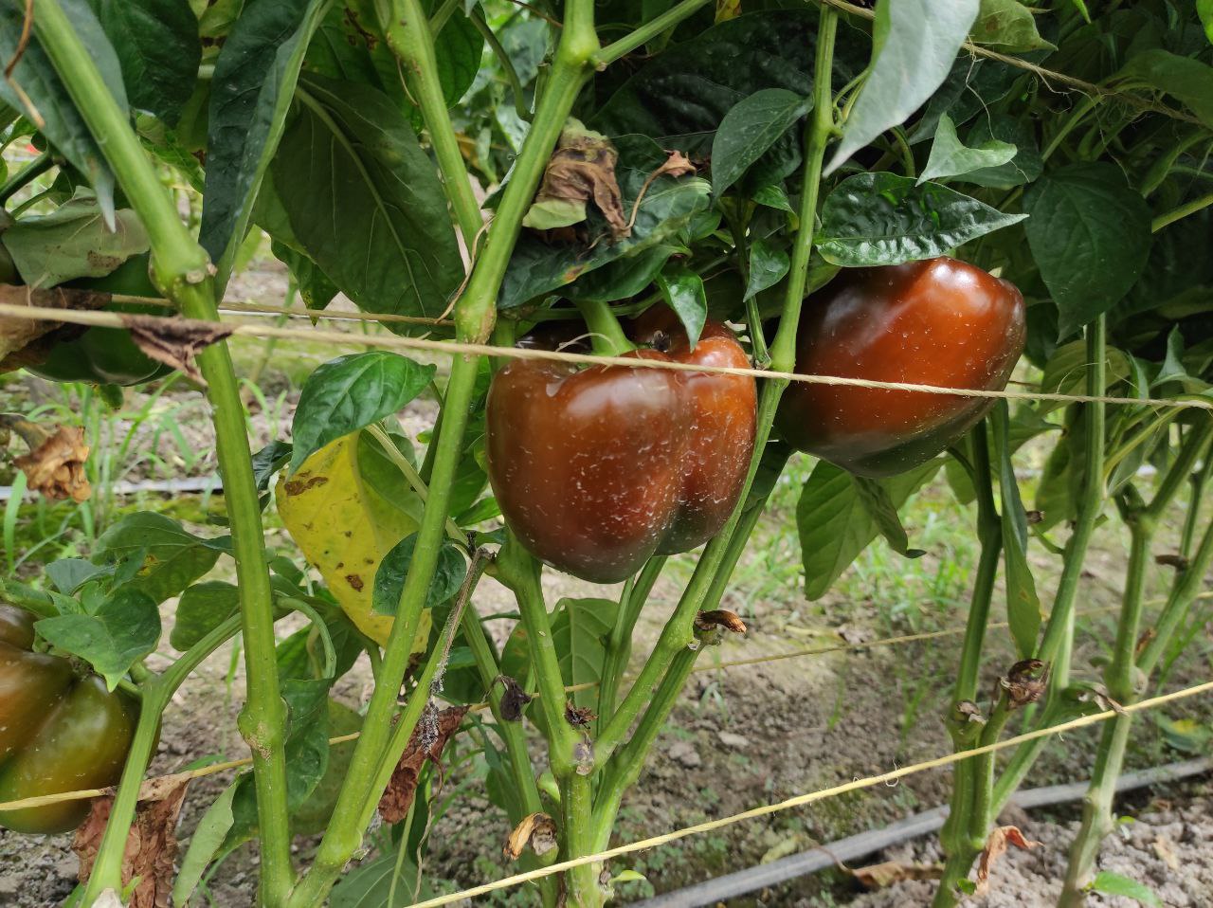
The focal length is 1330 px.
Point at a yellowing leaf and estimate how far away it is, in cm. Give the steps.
Location: (349, 528)
Edges: (316, 453), (414, 649)
Size in pixels = √((414 - 316)² + (649 - 453)²) = 219 px
True size ≈ 8.8 cm
Distance from the camera = focal length × true size / size in pixels = 1330 × 8.8 / 219 = 53.4 cm
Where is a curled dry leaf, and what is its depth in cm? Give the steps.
Location: (415, 760)
Edges: (384, 821), (453, 707)
Size in pixels = √((453 - 384)² + (821 - 707)²) = 133 px
True size ≈ 4.7 cm
Distance from the camera = focal length × true size / size in pixels = 1330 × 4.7 / 133 = 47.0 cm
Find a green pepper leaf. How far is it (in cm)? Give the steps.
Location: (900, 221)
Edges: (823, 224), (1023, 216)
Size in pixels = √((1023 - 823)² + (224 - 216)²) = 200 px
True size ≈ 6.8 cm
Distance from the camera = focal length × true size / size in pixels = 1330 × 6.8 / 200 = 45.2 cm
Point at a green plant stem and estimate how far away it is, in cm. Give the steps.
Location: (1071, 571)
Edges: (995, 815), (1100, 316)
Size in pixels = √((1100 - 995)² + (815 - 316)²) = 510 px
True size ≈ 22.9 cm
Distance from the camera = focal length × true size / size in pixels = 1330 × 22.9 / 510 = 59.7 cm
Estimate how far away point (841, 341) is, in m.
0.469
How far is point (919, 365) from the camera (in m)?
0.464
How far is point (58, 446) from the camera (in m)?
0.409
